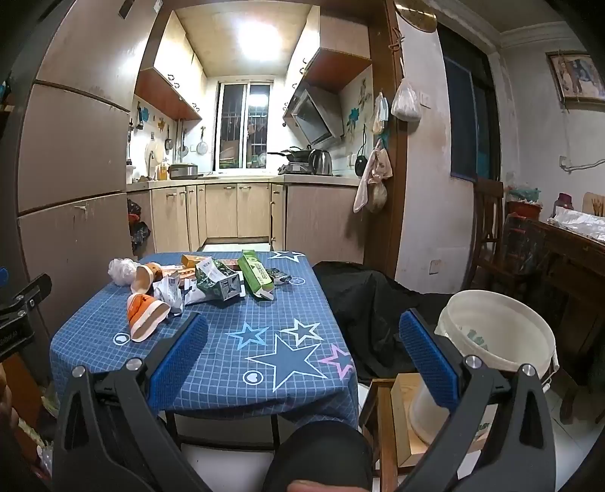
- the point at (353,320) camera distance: 983mm
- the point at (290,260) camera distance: 739mm
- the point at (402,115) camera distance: 925mm
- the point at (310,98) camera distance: 1681mm
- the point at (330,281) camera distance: 1103mm
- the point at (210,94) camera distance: 2540mm
